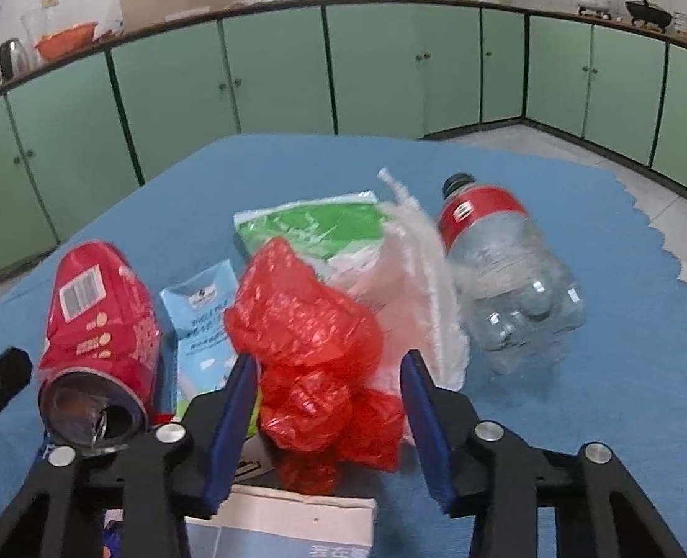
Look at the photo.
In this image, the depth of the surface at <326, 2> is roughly 50 inches.
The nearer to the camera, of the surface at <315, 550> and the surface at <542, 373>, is the surface at <315, 550>.
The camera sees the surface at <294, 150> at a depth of 18 inches.
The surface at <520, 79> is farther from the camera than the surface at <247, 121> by 21 inches.
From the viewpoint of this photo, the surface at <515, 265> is 6 inches away.
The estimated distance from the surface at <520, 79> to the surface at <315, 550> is 100 inches.
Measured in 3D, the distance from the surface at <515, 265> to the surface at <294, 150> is 14 inches.
